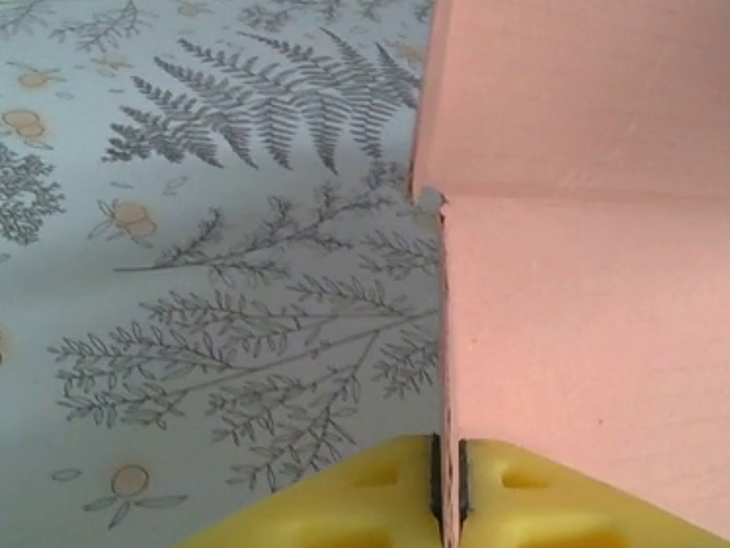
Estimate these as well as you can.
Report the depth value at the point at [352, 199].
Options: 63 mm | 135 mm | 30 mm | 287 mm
287 mm
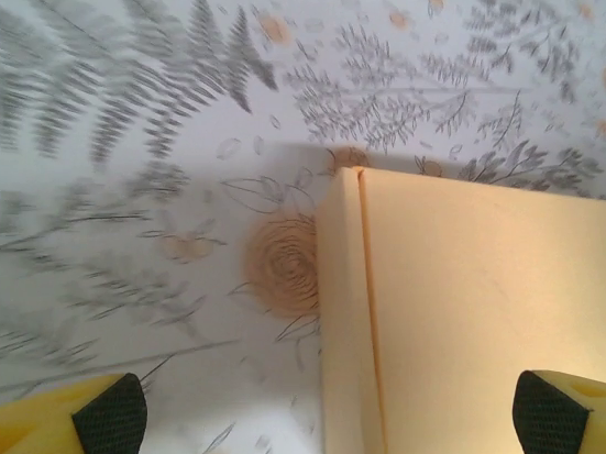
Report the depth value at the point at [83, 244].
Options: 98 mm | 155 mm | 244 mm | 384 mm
155 mm
